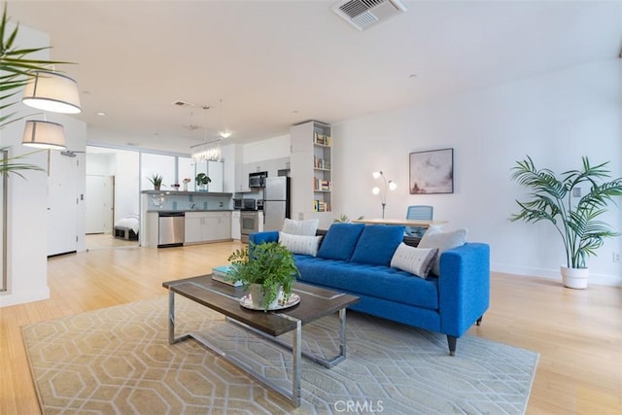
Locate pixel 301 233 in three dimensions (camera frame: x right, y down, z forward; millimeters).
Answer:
(-111, 315, 3721)

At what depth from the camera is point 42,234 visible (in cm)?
329

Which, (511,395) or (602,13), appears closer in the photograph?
(511,395)

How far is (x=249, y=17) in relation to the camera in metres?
2.86

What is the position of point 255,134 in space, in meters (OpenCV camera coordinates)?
(-1.37, -1.78, 7.58)

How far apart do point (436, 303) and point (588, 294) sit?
8.48 feet

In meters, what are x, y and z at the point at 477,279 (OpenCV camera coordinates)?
(1.26, 0.55, 2.35)

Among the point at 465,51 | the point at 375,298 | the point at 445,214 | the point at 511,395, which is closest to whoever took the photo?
the point at 511,395

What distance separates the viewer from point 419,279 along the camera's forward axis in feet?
7.61

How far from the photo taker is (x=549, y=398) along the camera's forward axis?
1663 mm

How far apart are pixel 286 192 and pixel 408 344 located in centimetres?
487

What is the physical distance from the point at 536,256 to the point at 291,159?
4.54m

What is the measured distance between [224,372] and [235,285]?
598 mm

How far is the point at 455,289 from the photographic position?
2.07m

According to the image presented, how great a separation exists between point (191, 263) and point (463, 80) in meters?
5.04

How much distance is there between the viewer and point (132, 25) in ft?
9.72

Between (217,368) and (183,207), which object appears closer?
(217,368)

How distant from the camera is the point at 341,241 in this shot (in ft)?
11.0

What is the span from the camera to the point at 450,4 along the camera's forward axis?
106 inches

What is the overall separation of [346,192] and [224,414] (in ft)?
16.7

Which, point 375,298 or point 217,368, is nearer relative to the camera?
point 217,368

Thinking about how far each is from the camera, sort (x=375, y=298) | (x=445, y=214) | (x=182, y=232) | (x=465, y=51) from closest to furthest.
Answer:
(x=375, y=298) → (x=465, y=51) → (x=445, y=214) → (x=182, y=232)

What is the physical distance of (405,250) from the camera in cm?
263
